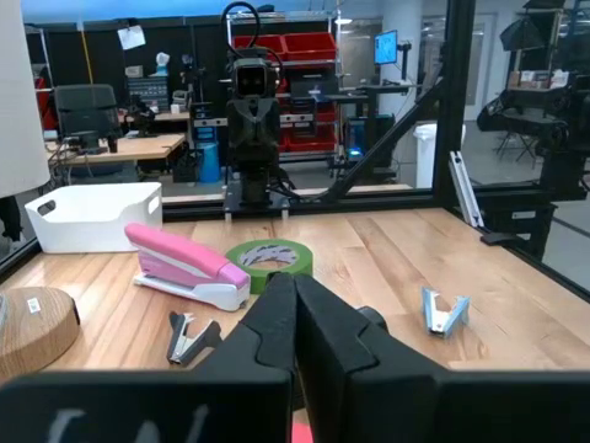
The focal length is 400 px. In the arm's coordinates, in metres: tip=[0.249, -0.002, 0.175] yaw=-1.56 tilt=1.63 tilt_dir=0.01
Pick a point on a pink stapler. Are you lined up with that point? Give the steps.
Pink stapler: pixel (188, 271)
Spot straight below the gripper: below the image
Error right in the image ≈ -0.100 m
Error up in the image ≈ 0.338 m
Image right, in the arm's axes = (cos(yaw), sin(yaw)) = (cos(-1.56), sin(-1.56)) = (0.011, -1.000)
Image up, in the arm's axes = (-sin(yaw), cos(yaw)) = (1.000, 0.011)
Move = error right × image right + error up × image up = -0.100 × (0.011, -1.000) + 0.338 × (1.000, 0.011) = (0.337, 0.104) m
New position = tip + move = (0.249, -0.002) + (0.337, 0.104) = (0.586, 0.102) m
Distance to move = √(0.337² + 0.104²) = 0.353 m
Lined up (within 0.02 m)? 0.353 ≥ 0.02, so no
